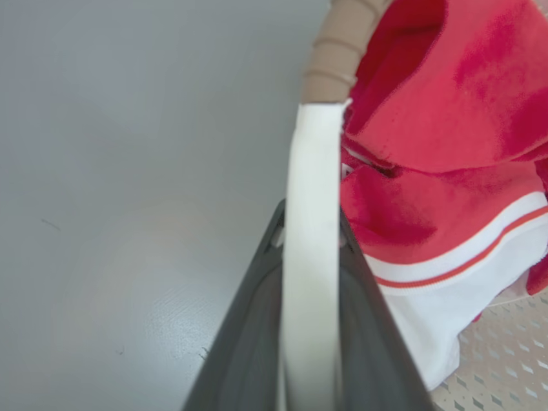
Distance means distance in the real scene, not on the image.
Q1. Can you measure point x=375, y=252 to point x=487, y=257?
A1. 50 millimeters

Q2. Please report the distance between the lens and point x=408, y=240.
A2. 115 millimeters

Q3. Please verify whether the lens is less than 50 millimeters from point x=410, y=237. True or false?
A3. false

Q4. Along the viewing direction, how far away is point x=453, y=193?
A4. 117 millimeters

